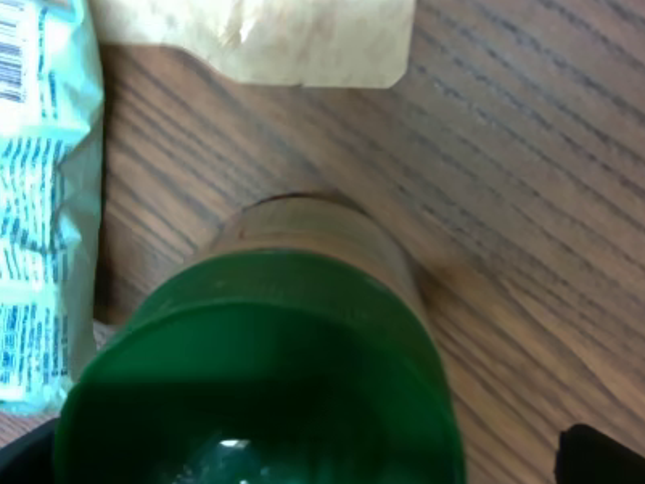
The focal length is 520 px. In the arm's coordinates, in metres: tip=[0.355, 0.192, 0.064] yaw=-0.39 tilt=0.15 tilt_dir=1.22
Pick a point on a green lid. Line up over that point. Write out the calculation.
Green lid: pixel (258, 406)
Going straight down, the gripper lands at: (332, 449)
Error right in the picture ≈ -0.011 m
Error up in the picture ≈ 0.018 m
Picture right, in the arm's axes = (cos(yaw), sin(yaw)) = (cos(-0.39), sin(-0.39)) = (0.925, -0.380)
Picture up, in the arm's axes = (-sin(yaw), cos(yaw)) = (0.380, 0.925)
Move = error right · picture right + error up · picture up = -0.011 · (0.925, -0.380) + 0.018 · (0.380, 0.925) = (-0.003, 0.021) m
Target = tip + move = (0.355, 0.192) + (-0.003, 0.021) = (0.352, 0.213) m
Distance to move = √((-0.003)² + 0.021²) = 0.021 m
Lined up before the move (within 0.02 m)? 0.021 ≥ 0.02, so no
